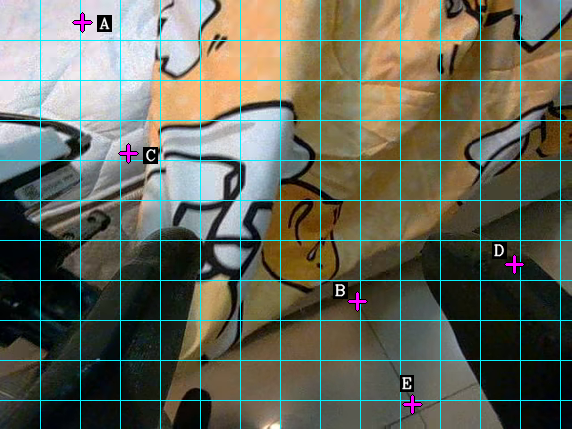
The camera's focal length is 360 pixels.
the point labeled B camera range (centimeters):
78
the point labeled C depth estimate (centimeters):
36
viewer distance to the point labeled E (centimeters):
66
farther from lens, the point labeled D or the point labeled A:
point labeled A
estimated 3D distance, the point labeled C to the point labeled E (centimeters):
64
